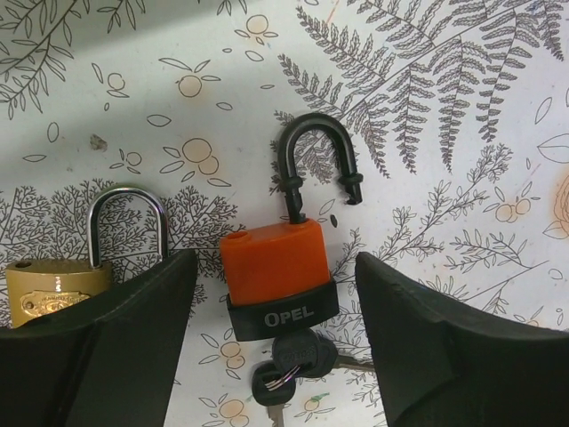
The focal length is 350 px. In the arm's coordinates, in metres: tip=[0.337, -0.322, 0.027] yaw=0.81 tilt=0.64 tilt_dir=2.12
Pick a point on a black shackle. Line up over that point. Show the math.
Black shackle: at (313, 120)
Spot straight below the gripper: (274, 258)
Error right in the image ≈ 0.016 m
Error up in the image ≈ 0.058 m
Image right, in the arm's axes = (cos(yaw), sin(yaw)) = (cos(0.81), sin(0.81)) = (0.689, 0.724)
Image up, in the arm's axes = (-sin(yaw), cos(yaw)) = (-0.724, 0.689)
Move = error right × image right + error up × image up = 0.016 × (0.689, 0.724) + 0.058 × (-0.724, 0.689) = (-0.031, 0.052) m
Target = tip + move = (0.337, -0.322) + (-0.031, 0.052) = (0.306, -0.270) m
Length of the move = √((-0.031)² + 0.052²) = 0.061 m
Lined up before moving (within 0.02 m)? 0.061 ≥ 0.02, so no
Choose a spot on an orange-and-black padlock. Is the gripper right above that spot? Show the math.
Orange-and-black padlock: at (283, 293)
Spot straight below the gripper: (274, 258)
Error right in the image ≈ 0.001 m
Error up in the image ≈ -0.008 m
Image right, in the arm's axes = (cos(yaw), sin(yaw)) = (cos(0.81), sin(0.81)) = (0.689, 0.724)
Image up, in the arm's axes = (-sin(yaw), cos(yaw)) = (-0.724, 0.689)
Move = error right × image right + error up × image up = 0.001 × (0.689, 0.724) + (-0.008) × (-0.724, 0.689) = (0.006, -0.005) m
Target = tip + move = (0.337, -0.322) + (0.006, -0.005) = (0.343, -0.327) m
Length of the move = √(0.006² + (-0.005)²) = 0.008 m
Lined up (within 0.02 m)? 0.008 < 0.02, so yes
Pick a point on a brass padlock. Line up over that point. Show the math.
Brass padlock: at (44, 286)
Spot straight below the gripper: (274, 258)
Error right in the image ≈ -0.091 m
Error up in the image ≈ -0.005 m
Image right, in the arm's axes = (cos(yaw), sin(yaw)) = (cos(0.81), sin(0.81)) = (0.689, 0.724)
Image up, in the arm's axes = (-sin(yaw), cos(yaw)) = (-0.724, 0.689)
Move = error right × image right + error up × image up = -0.091 × (0.689, 0.724) + (-0.005) × (-0.724, 0.689) = (-0.059, -0.069) m
Target = tip + move = (0.337, -0.322) + (-0.059, -0.069) = (0.278, -0.391) m
Length of the move = √((-0.059)² + (-0.069)²) = 0.091 m
Lined up before moving (within 0.02 m)? 0.091 ≥ 0.02, so no
